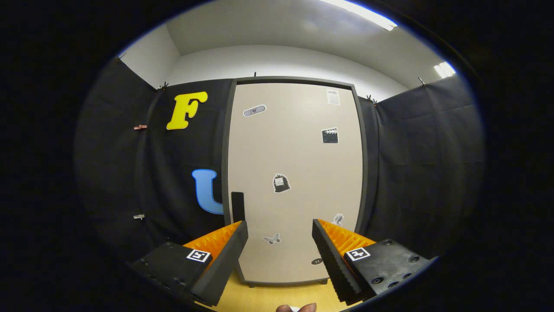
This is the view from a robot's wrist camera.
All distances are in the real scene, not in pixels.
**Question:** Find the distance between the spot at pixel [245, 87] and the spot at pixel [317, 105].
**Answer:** 21.0 centimeters

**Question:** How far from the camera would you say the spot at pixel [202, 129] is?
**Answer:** 77.9 centimeters

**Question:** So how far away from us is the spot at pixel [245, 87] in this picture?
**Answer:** 34.1 centimeters

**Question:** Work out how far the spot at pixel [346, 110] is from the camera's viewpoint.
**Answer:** 34.1 centimeters

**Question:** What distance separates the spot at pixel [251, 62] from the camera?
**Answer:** 96.4 centimeters

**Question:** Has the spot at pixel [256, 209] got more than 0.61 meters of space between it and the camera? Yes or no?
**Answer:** no

